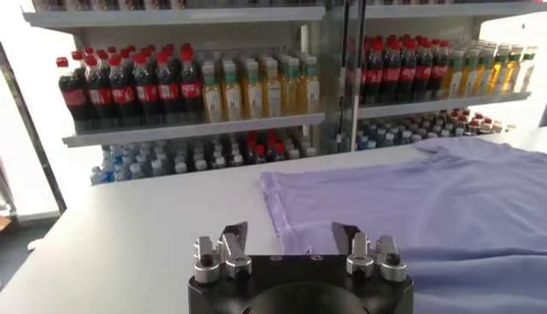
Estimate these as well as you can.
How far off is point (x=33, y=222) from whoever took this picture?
161.1cm
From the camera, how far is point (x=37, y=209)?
159.2cm
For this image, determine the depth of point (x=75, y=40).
109.3cm
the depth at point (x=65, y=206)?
90.7cm
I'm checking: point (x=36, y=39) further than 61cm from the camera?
Yes
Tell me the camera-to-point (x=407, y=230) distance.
34.7cm
